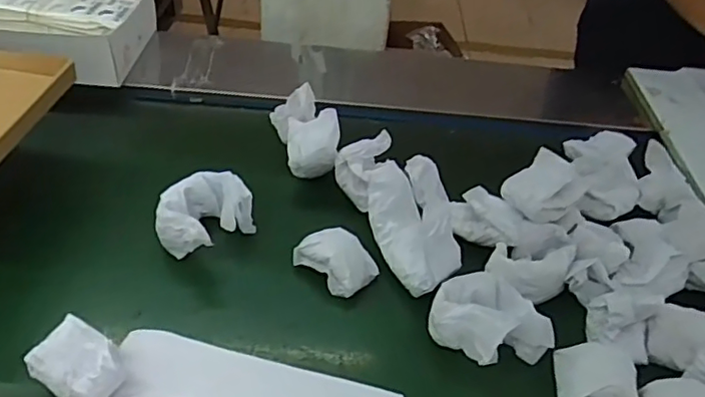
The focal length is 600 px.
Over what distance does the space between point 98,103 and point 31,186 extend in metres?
0.20

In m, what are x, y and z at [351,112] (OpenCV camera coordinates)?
(-0.001, -0.168, 1.173)

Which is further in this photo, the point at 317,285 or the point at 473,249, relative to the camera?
the point at 473,249

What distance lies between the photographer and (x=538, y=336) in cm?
74.4

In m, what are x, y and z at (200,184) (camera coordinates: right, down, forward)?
(-0.225, -0.020, 0.888)

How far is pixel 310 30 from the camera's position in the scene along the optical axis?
2098mm

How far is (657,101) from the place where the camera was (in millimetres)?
1298

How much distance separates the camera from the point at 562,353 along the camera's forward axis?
759 millimetres

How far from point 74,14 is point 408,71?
4.187ft

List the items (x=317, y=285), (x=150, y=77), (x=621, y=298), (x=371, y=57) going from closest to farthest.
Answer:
(x=621, y=298)
(x=317, y=285)
(x=150, y=77)
(x=371, y=57)

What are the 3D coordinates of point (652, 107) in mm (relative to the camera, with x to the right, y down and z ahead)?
(645, -195, 1286)

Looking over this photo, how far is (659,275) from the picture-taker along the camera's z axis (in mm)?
818

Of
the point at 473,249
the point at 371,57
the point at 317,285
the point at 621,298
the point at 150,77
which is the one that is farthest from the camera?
the point at 371,57

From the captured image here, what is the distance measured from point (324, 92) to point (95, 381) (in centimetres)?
191.1

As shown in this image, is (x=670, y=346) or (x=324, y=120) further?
(x=324, y=120)

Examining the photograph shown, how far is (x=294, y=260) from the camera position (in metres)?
0.85

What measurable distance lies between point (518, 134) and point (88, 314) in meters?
0.79

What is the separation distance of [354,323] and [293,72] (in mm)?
1805

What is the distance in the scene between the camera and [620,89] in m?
1.39

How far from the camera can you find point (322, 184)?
3.220 feet

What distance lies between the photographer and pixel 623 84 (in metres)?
1.40

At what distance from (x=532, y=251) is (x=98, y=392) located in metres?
0.59
